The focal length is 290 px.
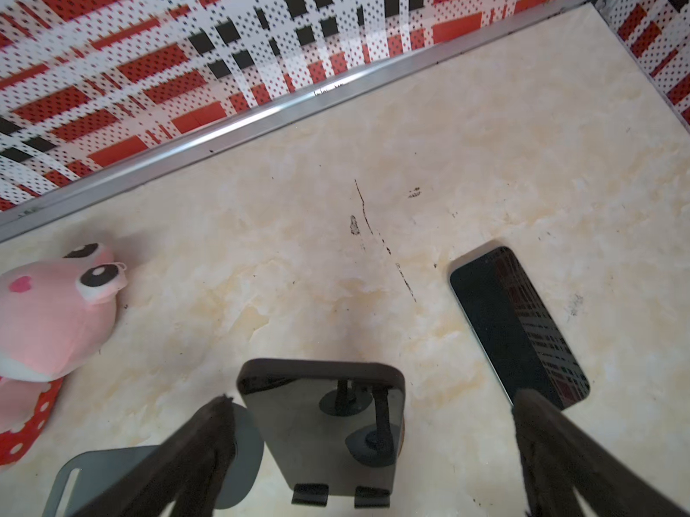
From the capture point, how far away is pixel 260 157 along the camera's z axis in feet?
1.179

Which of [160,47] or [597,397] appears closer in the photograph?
[597,397]

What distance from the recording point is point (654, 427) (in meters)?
0.228

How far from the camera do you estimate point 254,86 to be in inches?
15.28

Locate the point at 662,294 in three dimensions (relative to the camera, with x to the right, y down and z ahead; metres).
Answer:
(0.304, 0.033, 0.247)

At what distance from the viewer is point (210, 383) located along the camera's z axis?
30.9cm

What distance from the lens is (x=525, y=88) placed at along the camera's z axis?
1.044 feet

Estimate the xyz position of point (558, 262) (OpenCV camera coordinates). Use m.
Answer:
(0.216, 0.004, 0.271)

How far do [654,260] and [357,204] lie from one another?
304 mm

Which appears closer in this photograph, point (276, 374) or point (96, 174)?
point (276, 374)

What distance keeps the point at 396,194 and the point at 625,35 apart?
400 millimetres

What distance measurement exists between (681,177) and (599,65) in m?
0.150

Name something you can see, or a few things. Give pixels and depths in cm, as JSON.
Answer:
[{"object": "dark phone", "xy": [314, 451], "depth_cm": 16.9}, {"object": "empty stand", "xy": [85, 474], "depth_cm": 20.2}, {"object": "pink plush toy", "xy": [41, 322], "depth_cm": 26.9}]

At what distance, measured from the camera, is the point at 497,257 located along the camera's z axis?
27.3 cm

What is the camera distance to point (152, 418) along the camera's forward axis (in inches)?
12.29

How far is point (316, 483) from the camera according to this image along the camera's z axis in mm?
206

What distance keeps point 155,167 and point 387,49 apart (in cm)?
33.5

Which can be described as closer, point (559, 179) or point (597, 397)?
point (597, 397)
